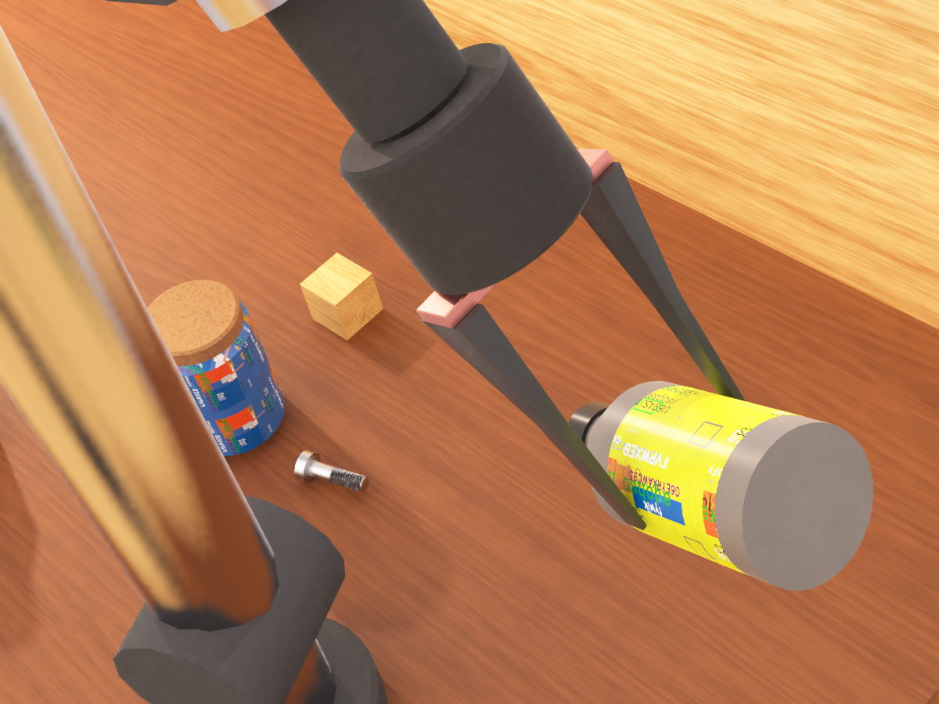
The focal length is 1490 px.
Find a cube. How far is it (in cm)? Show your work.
Pixel: (342, 296)
Edges: (318, 268), (366, 323)
Span in the image = √((366 - 318)² + (323 - 268)²) = 73 px
Actual span ≈ 5.7 cm
Depth = focal length × actual span / span in the image = 1490 × 5.7 / 73 = 116.3 cm
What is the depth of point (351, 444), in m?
1.102
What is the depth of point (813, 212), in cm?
140.2
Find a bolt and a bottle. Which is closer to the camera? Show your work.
Bolt: pixel (318, 469), depth ≈ 107.1 cm
Bottle: pixel (734, 480), depth ≈ 51.9 cm
Comparison: 51.9 < 107.1
Closer: bottle
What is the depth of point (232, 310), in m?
1.045
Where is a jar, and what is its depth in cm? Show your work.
Pixel: (221, 362)
Edges: (183, 283), (265, 440)
Span in the image = √((265 - 183)² + (440 - 283)²) = 177 px
Actual span ≈ 13.2 cm
Depth = focal length × actual span / span in the image = 1490 × 13.2 / 177 = 111.1 cm
